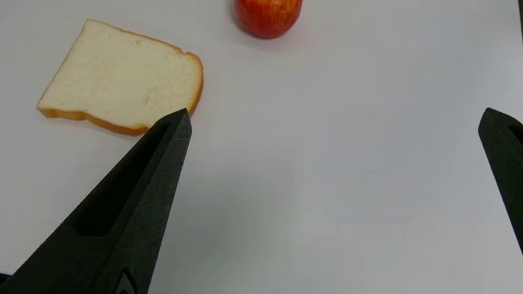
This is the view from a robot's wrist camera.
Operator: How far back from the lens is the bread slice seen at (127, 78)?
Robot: The bread slice seen at (127, 78) sits about 14.6 inches away.
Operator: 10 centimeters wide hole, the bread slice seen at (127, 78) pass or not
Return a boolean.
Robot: false
